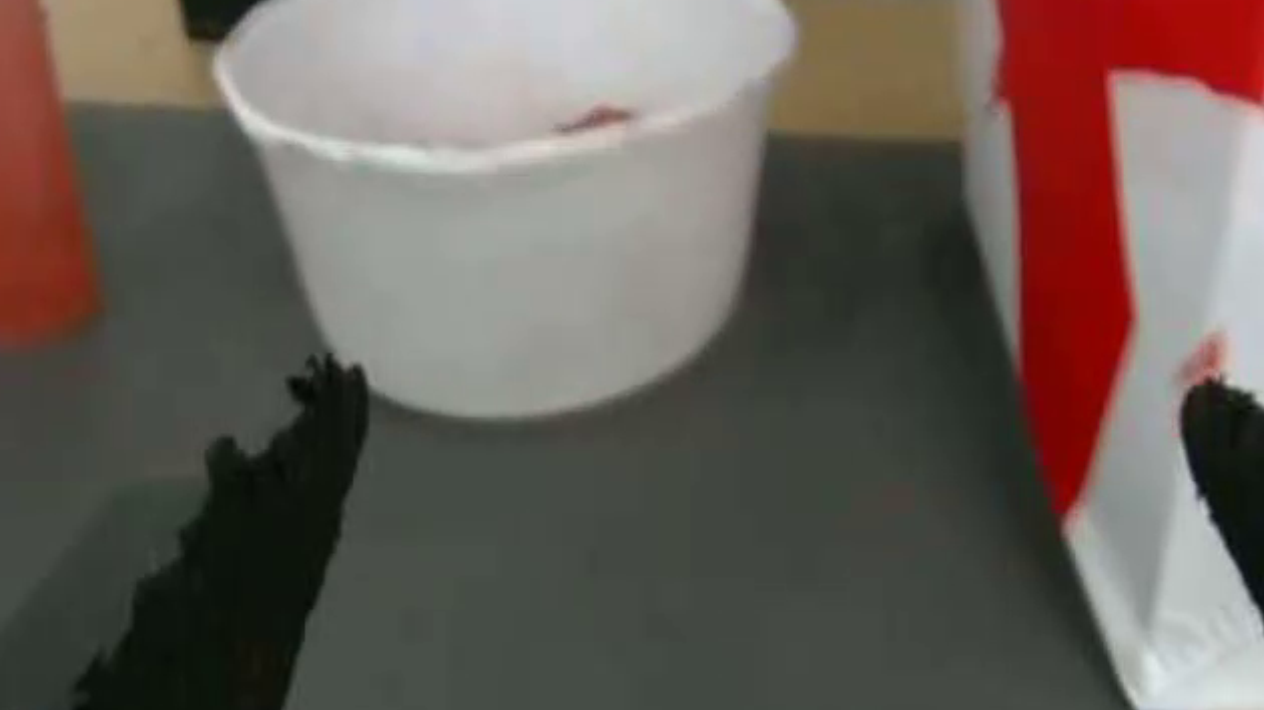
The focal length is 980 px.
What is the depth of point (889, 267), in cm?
47.0
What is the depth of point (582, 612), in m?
0.317
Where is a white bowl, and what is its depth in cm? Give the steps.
Position in the image: (506, 267)
Edges: (267, 178), (757, 178)
Size in pixels = 757 - 267 = 490 px
True size ≈ 18.2 cm
Distance from the camera = focal length * true size / size in pixels = 980 * 18.2 / 490 = 36.4 cm
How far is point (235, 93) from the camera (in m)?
0.360
